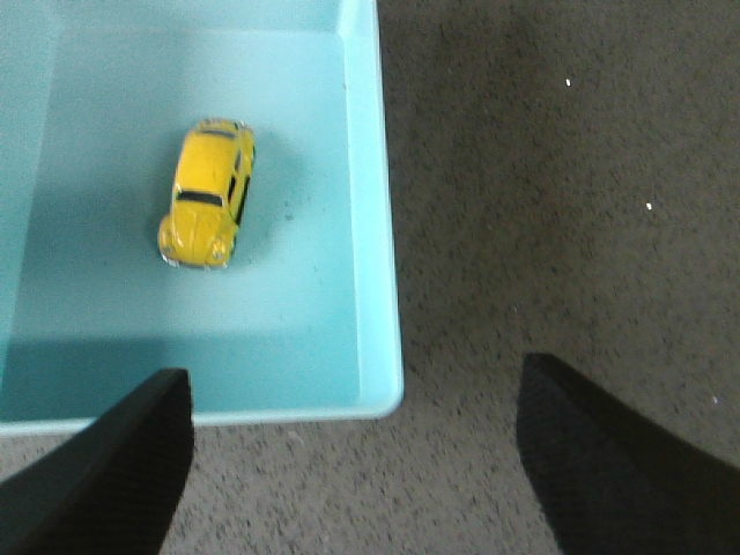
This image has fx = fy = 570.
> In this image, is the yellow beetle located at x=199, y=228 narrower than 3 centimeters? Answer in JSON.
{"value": false}
